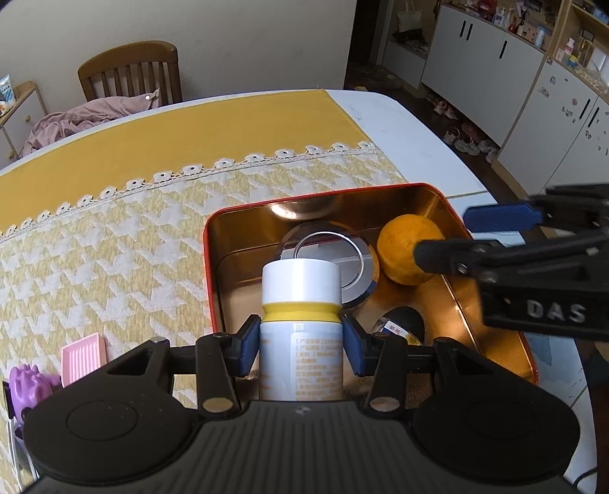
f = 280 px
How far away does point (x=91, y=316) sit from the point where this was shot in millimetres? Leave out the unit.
190
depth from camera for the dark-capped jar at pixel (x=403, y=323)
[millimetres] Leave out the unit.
186
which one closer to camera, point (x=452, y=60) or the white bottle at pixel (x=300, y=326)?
white bottle at pixel (x=300, y=326)
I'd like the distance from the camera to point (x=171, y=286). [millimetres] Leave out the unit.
214
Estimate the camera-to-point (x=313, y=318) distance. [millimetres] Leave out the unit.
130
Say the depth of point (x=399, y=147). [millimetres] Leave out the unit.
351
